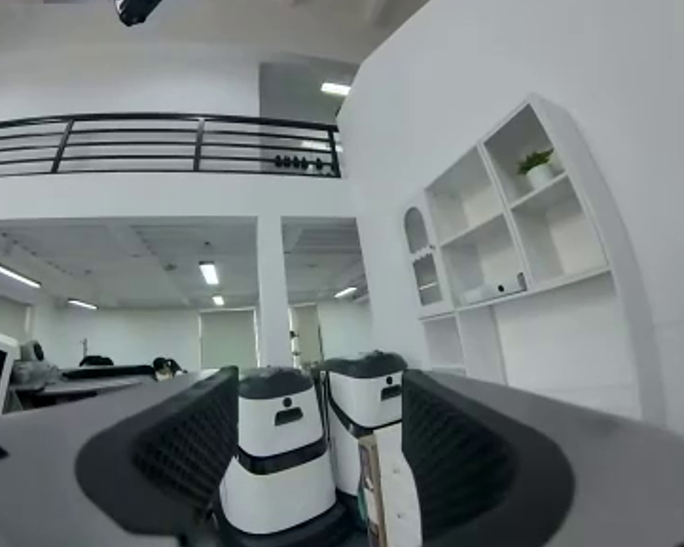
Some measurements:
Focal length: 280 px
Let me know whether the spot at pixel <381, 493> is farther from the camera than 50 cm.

yes

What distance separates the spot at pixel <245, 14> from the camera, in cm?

about 333 cm

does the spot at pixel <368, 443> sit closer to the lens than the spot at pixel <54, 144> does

yes

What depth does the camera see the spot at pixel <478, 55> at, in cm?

about 126 cm

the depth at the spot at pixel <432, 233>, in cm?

about 143 cm

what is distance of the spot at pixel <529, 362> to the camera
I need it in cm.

about 122 cm

